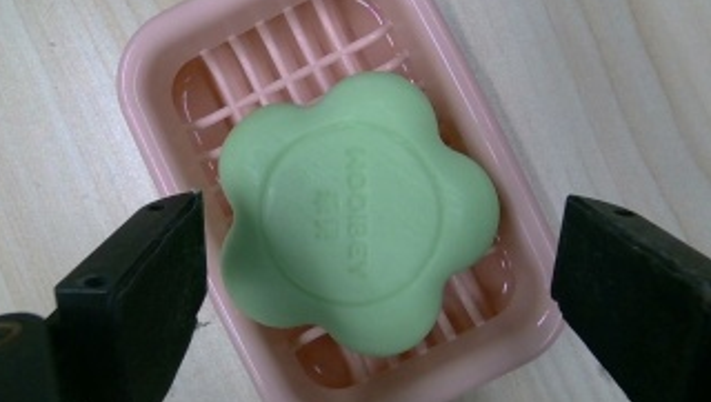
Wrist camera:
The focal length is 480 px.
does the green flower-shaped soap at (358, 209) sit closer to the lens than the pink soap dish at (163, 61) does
yes
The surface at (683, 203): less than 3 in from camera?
no
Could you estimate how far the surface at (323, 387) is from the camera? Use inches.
The camera is 5.3 in from the surface at (323, 387).
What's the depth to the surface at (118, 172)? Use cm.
15.4 cm, roughly.
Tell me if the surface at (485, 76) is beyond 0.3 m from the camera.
no
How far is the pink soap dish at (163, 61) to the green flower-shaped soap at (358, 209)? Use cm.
I get 6.7 cm.
